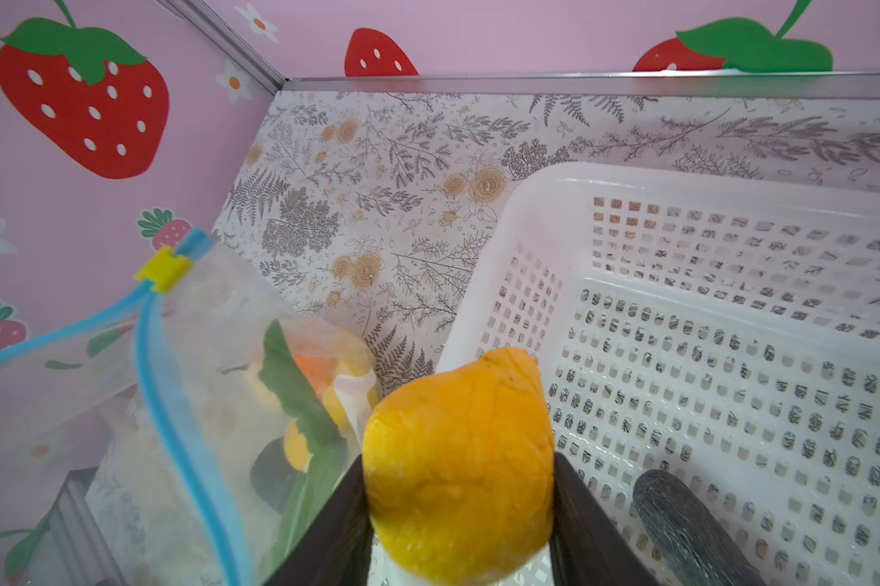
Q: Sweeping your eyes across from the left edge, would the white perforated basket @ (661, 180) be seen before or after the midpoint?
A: after
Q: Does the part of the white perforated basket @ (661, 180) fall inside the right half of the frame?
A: yes
